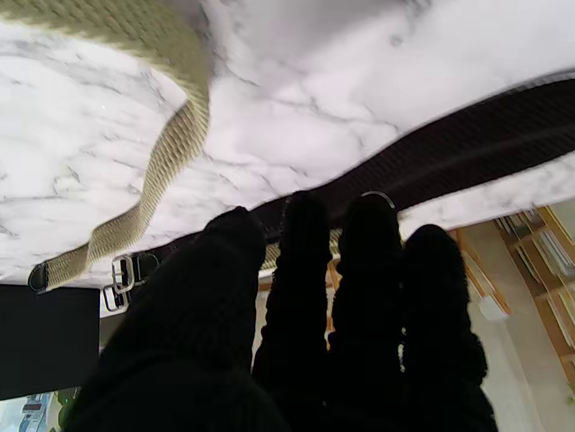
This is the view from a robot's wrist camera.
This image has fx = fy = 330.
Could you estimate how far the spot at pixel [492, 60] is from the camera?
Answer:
17.7 cm.
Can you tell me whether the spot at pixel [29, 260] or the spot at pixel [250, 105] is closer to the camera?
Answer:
The spot at pixel [250, 105].
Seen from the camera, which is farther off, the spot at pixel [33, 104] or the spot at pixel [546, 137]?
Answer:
The spot at pixel [546, 137].
